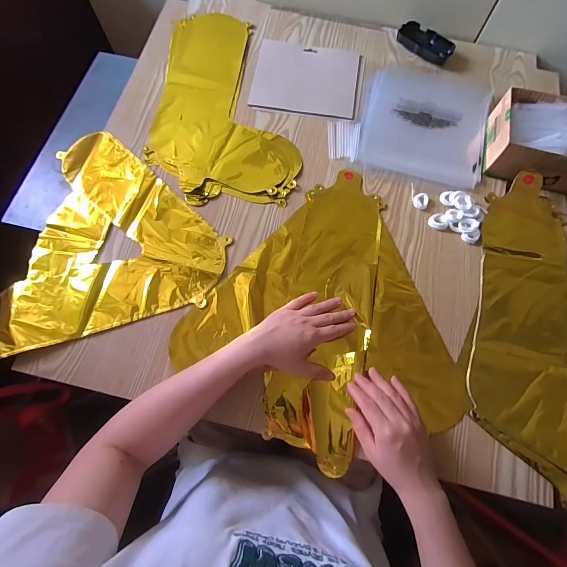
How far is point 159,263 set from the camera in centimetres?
50.3

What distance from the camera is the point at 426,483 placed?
14.60 inches

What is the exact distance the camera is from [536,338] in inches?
18.69

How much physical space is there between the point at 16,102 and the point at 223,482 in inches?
47.97

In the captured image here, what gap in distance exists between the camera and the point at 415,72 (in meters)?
0.648

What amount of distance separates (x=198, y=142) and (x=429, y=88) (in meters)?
0.454

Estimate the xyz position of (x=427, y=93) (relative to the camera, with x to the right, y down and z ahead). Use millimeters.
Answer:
(276, -362, 628)

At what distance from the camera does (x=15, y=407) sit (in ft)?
2.883

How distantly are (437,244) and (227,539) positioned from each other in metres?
0.476

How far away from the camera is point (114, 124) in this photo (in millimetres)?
599

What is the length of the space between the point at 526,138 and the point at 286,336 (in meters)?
0.495

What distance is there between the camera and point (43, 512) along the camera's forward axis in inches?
10.31

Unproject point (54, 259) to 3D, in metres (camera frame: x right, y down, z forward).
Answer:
(-0.357, -0.037, 0.512)

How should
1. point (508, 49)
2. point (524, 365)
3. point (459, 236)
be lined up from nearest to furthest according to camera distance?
point (524, 365) < point (459, 236) < point (508, 49)

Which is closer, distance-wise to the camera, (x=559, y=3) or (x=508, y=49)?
(x=559, y=3)

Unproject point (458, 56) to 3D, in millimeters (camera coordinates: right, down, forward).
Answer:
(362, -469, 680)

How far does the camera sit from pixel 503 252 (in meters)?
0.517

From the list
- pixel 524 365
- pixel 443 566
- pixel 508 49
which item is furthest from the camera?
pixel 508 49

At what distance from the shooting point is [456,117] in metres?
0.602

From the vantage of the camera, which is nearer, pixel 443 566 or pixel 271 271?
pixel 443 566

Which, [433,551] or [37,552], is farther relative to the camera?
[433,551]

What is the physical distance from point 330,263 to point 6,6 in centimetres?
113.6

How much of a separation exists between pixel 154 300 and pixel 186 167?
0.233 metres
